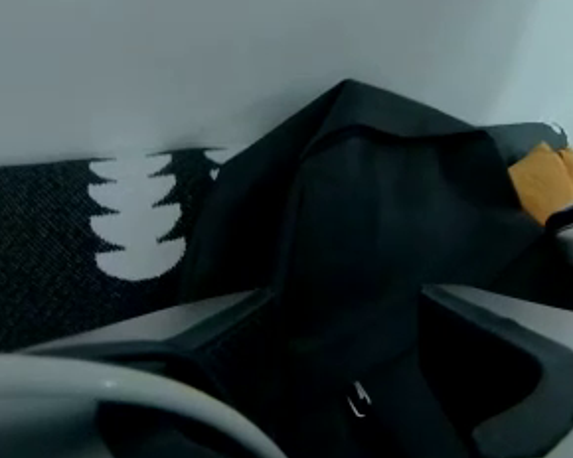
Input: How far from the camera would you say pixel (164, 50) is? Roughly is fine.
Output: Close to 13 cm.
Input: How far from the camera would you say pixel (182, 60) is? Roughly is fine.
Output: Close to 14 cm.
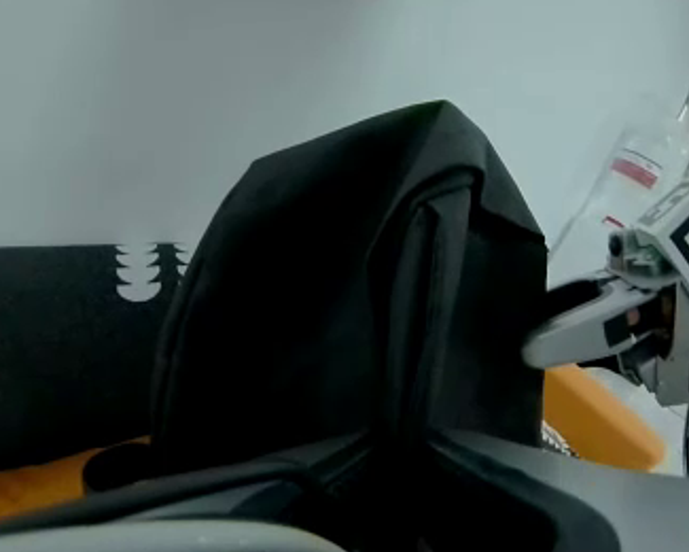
Input: How far from the camera would you say pixel (242, 28) is? Roughly is fine.
Output: Close to 28 cm.
Input: How far from the camera would you say pixel (276, 113) is? Roughly is fine.
Output: Close to 35 cm.
